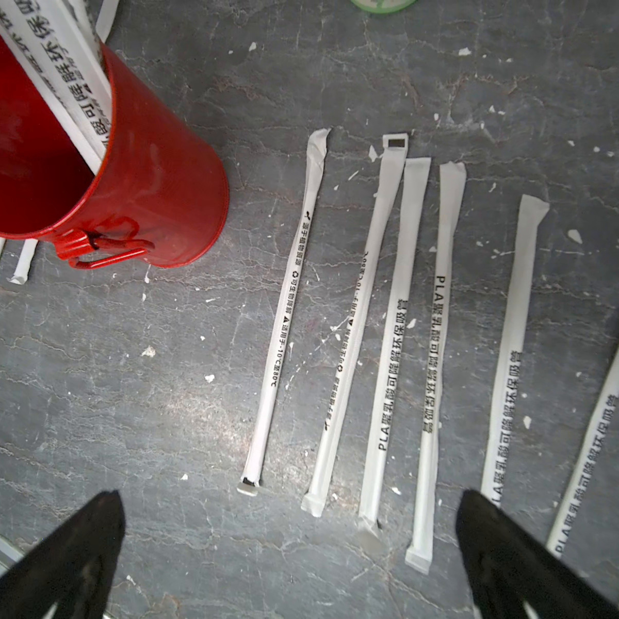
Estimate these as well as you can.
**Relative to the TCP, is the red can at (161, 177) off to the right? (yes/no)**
no

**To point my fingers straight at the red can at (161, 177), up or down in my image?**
up

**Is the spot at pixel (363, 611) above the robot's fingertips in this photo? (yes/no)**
no

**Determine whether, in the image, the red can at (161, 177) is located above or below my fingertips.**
above

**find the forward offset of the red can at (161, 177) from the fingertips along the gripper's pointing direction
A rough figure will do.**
12 cm

